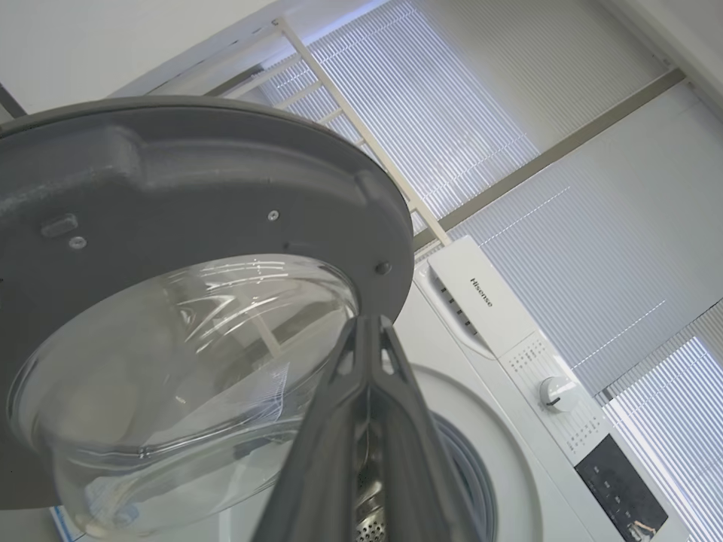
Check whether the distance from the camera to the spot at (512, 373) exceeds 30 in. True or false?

False.

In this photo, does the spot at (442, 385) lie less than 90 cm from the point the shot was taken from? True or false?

True.

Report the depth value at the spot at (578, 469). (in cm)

Somewhere near 47.6 cm.

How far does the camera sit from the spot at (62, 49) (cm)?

100.1 cm from the camera.

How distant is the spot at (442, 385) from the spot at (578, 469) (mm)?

About 211 mm.

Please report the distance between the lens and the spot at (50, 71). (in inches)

Estimated at 39.9 in.

